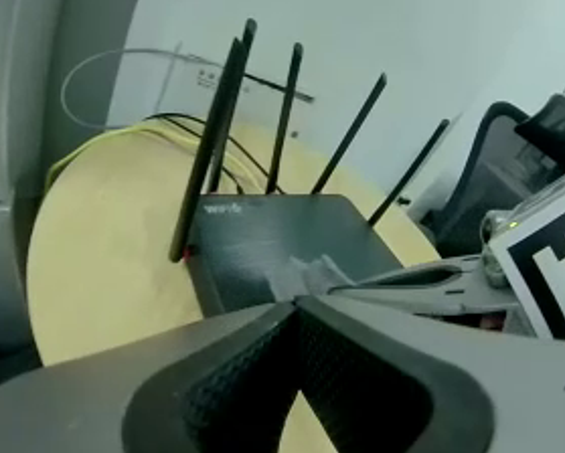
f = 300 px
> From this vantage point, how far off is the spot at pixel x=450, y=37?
Around 0.595 m.
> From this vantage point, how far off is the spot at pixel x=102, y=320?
Around 0.234 m.
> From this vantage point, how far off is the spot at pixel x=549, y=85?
Around 1.046 m.
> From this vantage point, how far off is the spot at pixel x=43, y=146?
Around 0.687 m.
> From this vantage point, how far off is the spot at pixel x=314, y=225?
Around 0.372 m.
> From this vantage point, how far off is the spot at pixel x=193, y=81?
Around 0.522 m.
